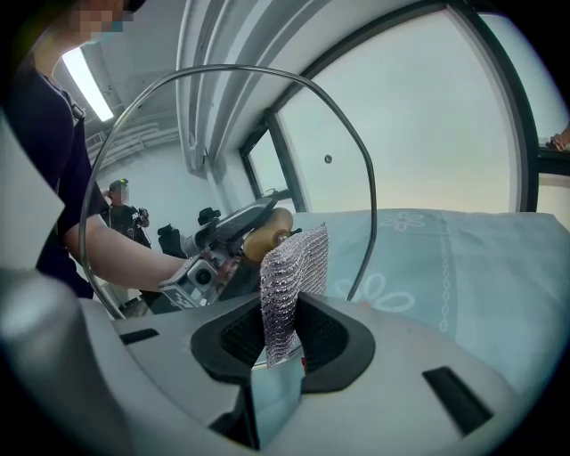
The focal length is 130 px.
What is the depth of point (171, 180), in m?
2.280
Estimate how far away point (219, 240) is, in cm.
16.1
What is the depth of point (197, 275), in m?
0.134
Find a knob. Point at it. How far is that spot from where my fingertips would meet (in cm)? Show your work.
Where the fingertips would meet: pixel (275, 289), depth ≈ 10.7 cm
Knob: pixel (266, 234), depth ≈ 13.7 cm
Ahead = object depth − fingertip depth = 13.7 − 10.7 = 3.0 cm
Right of the fingertips ≈ -1.0 cm
Down from the fingertips ≈ -4.4 cm
Straight-line distance = √(ahead² + right² + down²) = √(3.0² + (-1.0)² + (-4.4)²) = 5.4 cm
